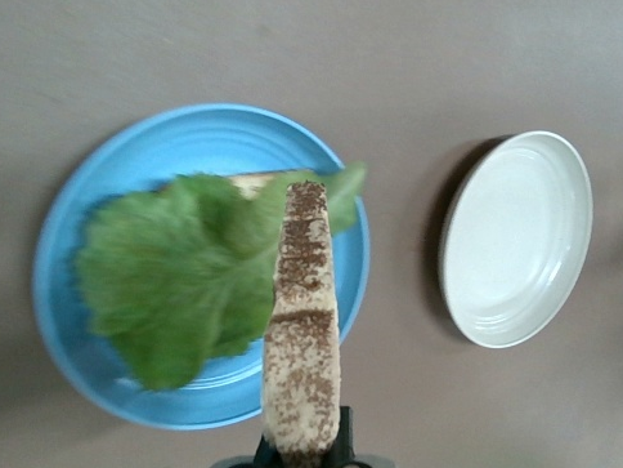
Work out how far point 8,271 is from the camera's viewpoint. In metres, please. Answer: Its depth is about 0.271 metres.
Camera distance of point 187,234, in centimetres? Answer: 27.6 centimetres.
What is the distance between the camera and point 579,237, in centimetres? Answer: It's 49.2 centimetres away.
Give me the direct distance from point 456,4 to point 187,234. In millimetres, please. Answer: Straight line: 272 millimetres.
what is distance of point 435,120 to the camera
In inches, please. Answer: The camera is 15.5 inches from point 435,120.
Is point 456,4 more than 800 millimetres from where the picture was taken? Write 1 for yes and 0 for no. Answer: 0
